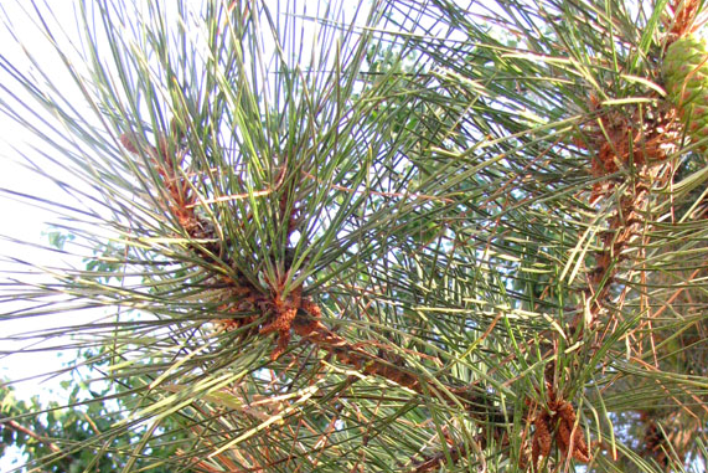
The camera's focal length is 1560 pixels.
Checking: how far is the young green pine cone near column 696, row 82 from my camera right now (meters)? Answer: Its depth is about 0.784 m.
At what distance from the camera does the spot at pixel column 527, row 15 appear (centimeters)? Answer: Looks like 83.2 cm.
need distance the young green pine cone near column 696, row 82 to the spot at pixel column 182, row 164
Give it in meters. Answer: They're about 0.263 m apart.
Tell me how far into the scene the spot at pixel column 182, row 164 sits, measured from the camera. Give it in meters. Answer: The spot at pixel column 182, row 164 sits about 0.792 m away.
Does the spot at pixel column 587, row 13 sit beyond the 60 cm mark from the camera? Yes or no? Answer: Yes
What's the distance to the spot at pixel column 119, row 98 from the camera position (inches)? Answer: It's about 30.3 in away.
